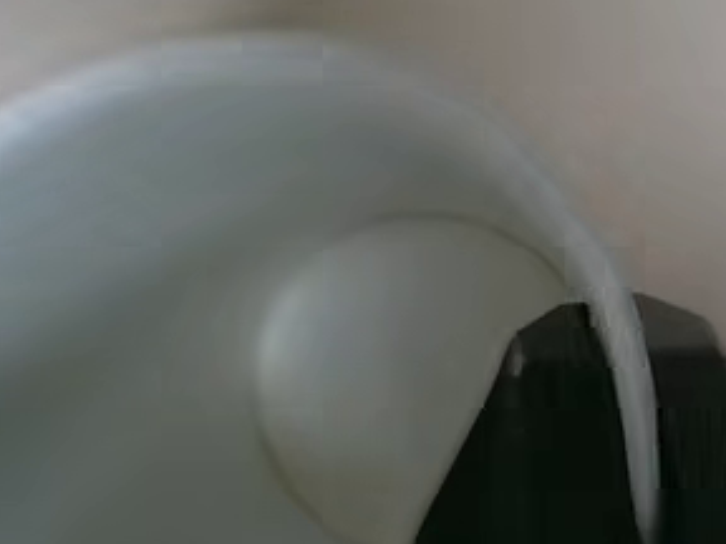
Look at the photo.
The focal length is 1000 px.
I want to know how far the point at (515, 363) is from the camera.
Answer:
7.6 cm.
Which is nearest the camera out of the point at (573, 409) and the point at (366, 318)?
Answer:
The point at (573, 409).
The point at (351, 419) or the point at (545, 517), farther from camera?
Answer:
The point at (351, 419).
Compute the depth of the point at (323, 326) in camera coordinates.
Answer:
13.8 cm.
